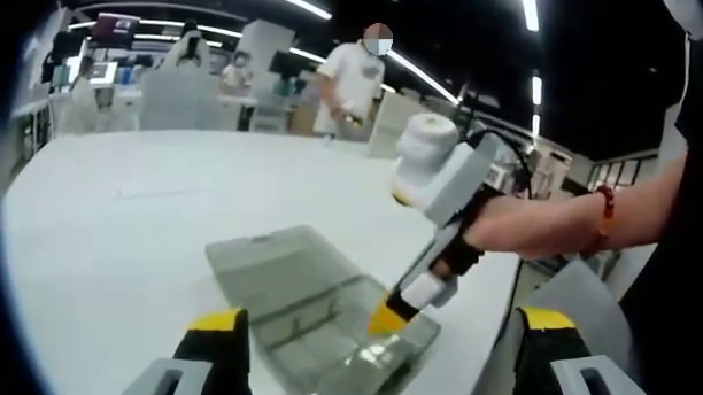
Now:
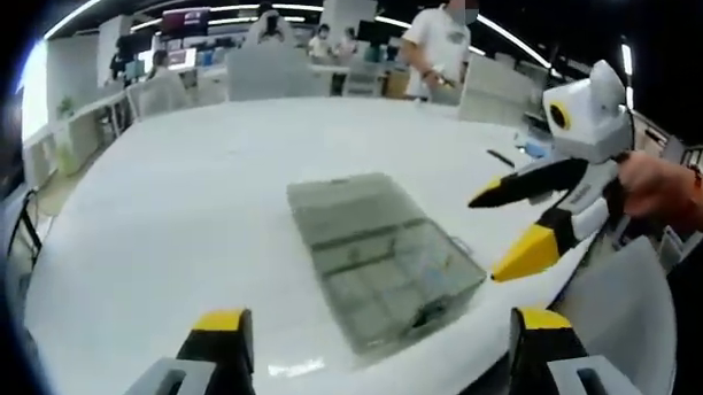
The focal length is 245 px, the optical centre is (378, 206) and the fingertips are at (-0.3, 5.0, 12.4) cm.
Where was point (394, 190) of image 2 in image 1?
[324, 246]
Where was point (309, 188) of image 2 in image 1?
[231, 248]
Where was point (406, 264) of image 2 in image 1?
[350, 326]
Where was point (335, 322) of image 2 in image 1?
out of view
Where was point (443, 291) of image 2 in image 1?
[406, 349]
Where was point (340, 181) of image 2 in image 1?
[263, 239]
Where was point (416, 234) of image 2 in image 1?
[355, 293]
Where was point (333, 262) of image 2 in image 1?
[275, 334]
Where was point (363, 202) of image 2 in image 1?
[295, 262]
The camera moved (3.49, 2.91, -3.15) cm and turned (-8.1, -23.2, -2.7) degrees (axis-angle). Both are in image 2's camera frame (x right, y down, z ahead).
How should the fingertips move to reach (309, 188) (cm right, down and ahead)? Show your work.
In image 1: (231, 248)
Lens distortion: too large to triangulate
Estimated depth ≈ 34.0 cm
Right of the camera ≈ -9.8 cm
Down from the camera ≈ -2.5 cm
From the fingertips = (right, down, depth) - fingertips = (-9.8, -2.5, 34.0) - (-0.3, 5.0, 12.4) = (-9.5, -7.5, 21.6) cm
Between the fingers? no
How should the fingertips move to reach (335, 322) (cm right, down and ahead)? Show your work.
In image 1: out of view, so can't triangulate
Estimated depth ≈ 22.5 cm
Right of the camera ≈ -4.3 cm
Down from the camera ≈ 11.7 cm
From the fingertips = (right, down, depth) - fingertips = (-4.3, 11.7, 22.5) - (-0.3, 5.0, 12.4) = (-4.0, 6.7, 10.1) cm
Between the fingers? no
